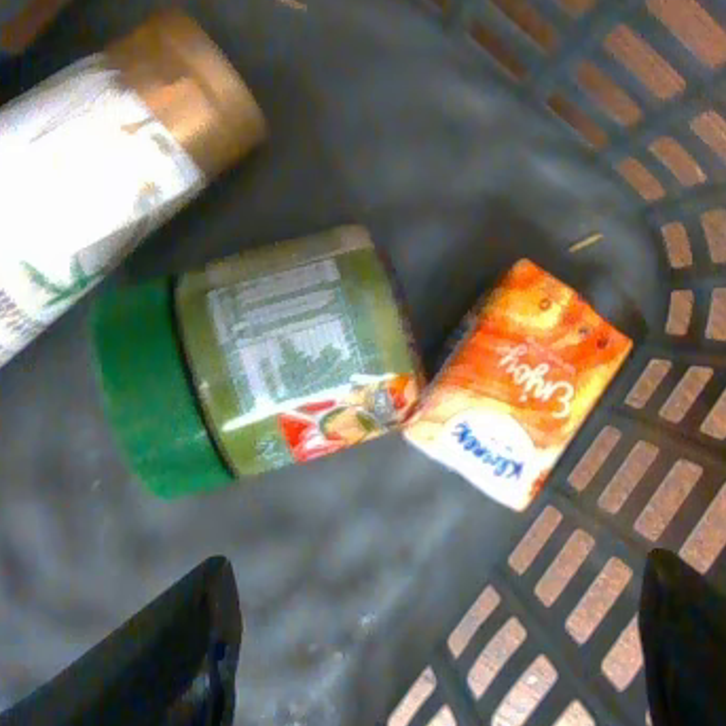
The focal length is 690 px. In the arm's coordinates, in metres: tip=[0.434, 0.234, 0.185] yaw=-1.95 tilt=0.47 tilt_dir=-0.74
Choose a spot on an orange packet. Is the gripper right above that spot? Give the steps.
Orange packet: at (538, 356)
Where the gripper would land: (372, 450)
Offset right in the picture ≈ 0.060 m
Offset up in the picture ≈ 0.028 m
Picture right, in the arm's axes = (cos(yaw), sin(yaw)) = (cos(-1.95), sin(-1.95)) = (-0.370, -0.929)
Picture up, in the arm's axes = (-sin(yaw), cos(yaw)) = (0.929, -0.370)
Move = offset right × picture right + offset up × picture up = 0.060 × (-0.370, -0.929) + 0.028 × (0.929, -0.370) = (0.004, -0.066) m
Goal = tip + move = (0.434, 0.234) + (0.004, -0.066) = (0.438, 0.168) m
Distance to move = √(0.004² + (-0.066)²) = 0.066 m
Lined up (within 0.02 m)? 0.066 ≥ 0.02, so no
